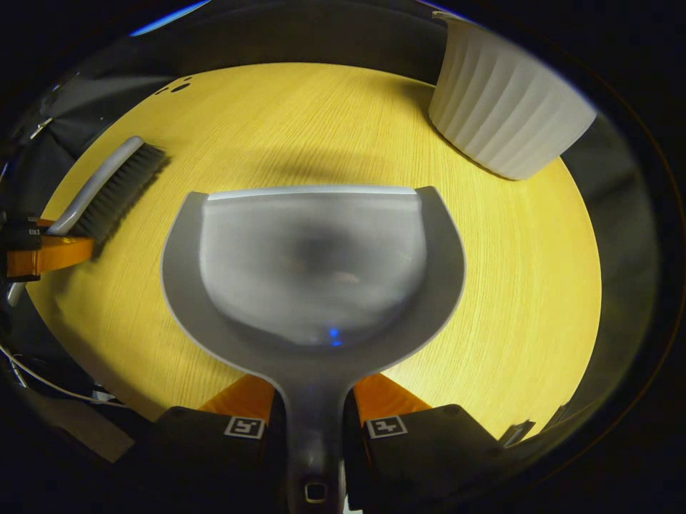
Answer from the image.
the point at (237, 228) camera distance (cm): 16.3
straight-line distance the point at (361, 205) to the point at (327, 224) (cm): 3.2
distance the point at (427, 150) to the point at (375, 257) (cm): 16.7
